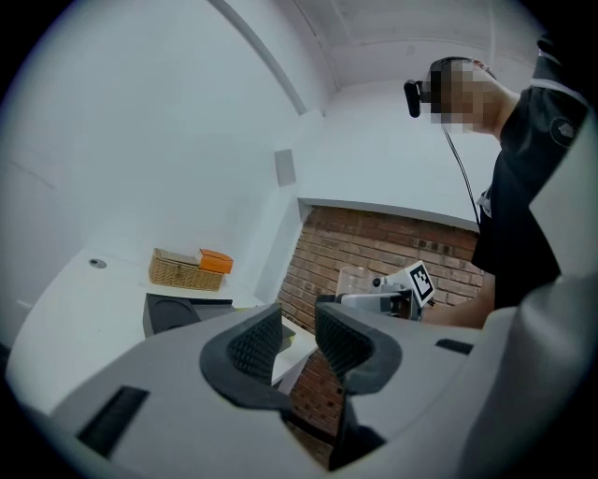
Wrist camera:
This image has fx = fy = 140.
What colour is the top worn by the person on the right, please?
Black or very dark
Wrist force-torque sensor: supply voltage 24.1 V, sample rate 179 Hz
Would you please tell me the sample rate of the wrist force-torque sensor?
The wrist force-torque sensor's sample rate is 179 Hz.
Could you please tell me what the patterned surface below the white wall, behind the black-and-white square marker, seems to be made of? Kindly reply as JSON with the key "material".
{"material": "brick"}
What's the depth to the spot located at <352, 282>?
21.0 centimeters
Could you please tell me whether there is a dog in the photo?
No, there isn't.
